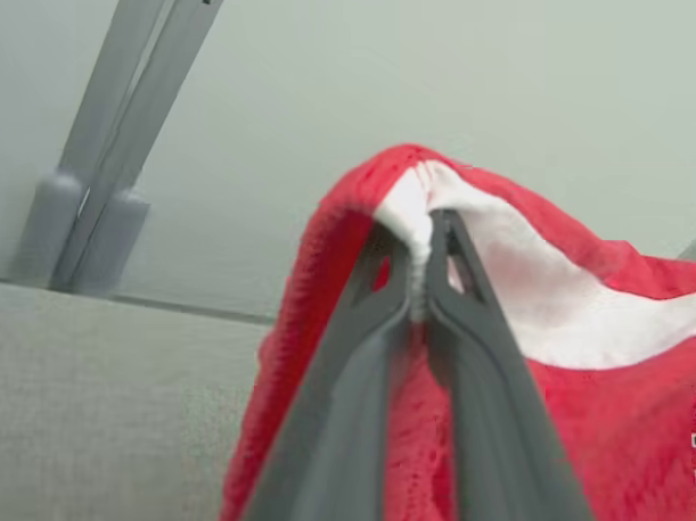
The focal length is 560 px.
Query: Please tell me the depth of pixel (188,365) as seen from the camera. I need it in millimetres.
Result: ~339 mm
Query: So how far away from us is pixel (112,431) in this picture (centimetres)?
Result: ~28.3 cm
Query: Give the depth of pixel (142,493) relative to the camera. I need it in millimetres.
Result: ~268 mm
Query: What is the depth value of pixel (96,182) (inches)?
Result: ~23.6 in
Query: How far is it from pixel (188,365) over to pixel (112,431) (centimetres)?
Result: ~6.2 cm
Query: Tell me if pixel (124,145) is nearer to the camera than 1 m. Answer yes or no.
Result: yes
